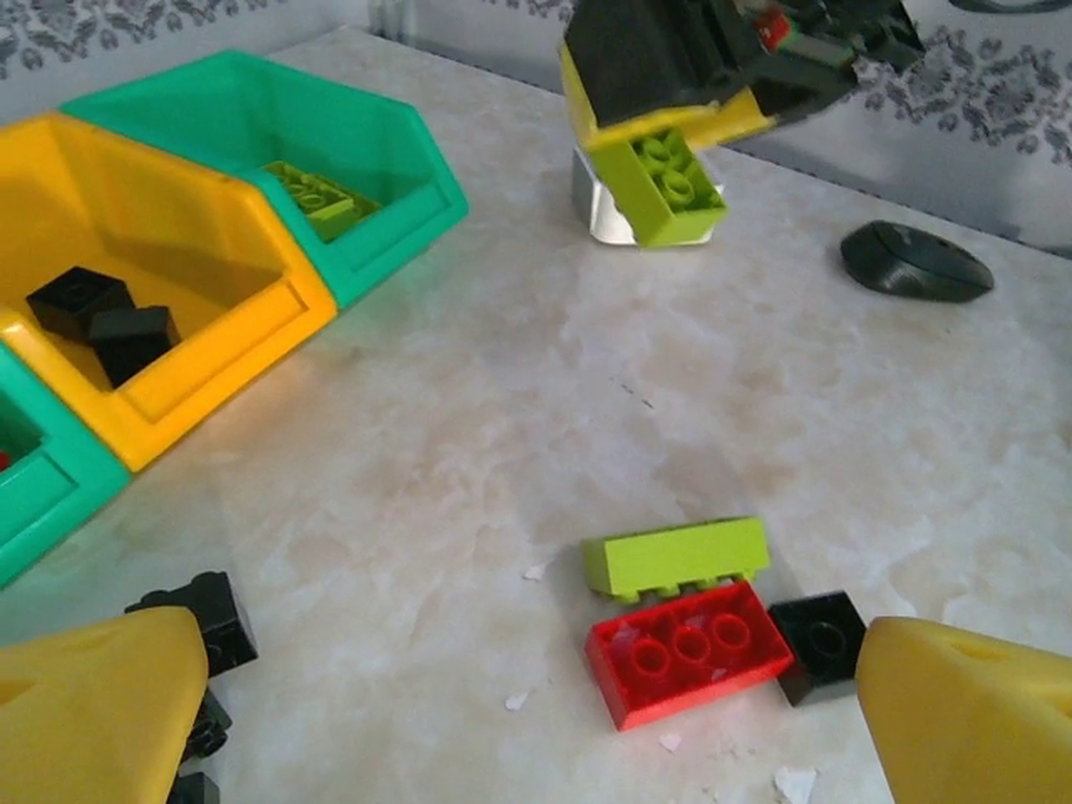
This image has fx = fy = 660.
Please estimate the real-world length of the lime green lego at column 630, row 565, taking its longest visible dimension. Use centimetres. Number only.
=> 6.8
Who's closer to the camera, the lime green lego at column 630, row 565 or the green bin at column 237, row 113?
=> lime green lego
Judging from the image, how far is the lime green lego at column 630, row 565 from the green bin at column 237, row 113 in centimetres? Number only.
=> 37.8
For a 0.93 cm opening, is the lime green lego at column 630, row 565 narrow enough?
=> No.
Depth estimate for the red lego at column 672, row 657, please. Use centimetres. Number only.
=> 22.5
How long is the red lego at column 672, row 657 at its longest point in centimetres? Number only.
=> 6.6
